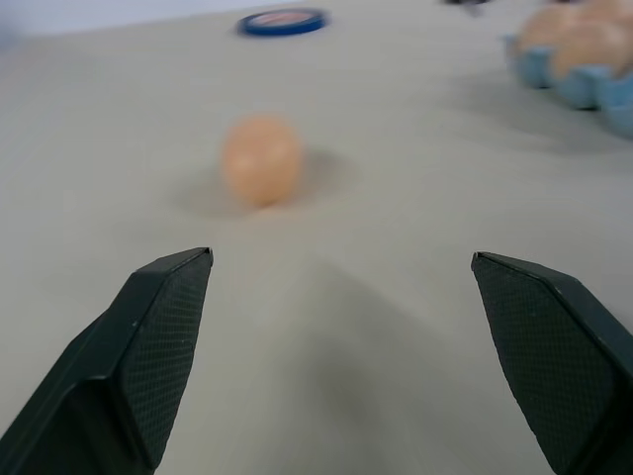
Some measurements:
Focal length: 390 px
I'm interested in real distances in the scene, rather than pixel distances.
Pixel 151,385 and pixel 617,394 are 7.3 cm apart.
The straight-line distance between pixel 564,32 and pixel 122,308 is 32.2 cm.
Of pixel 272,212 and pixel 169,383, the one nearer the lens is pixel 169,383.
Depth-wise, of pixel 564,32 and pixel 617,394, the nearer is pixel 617,394.
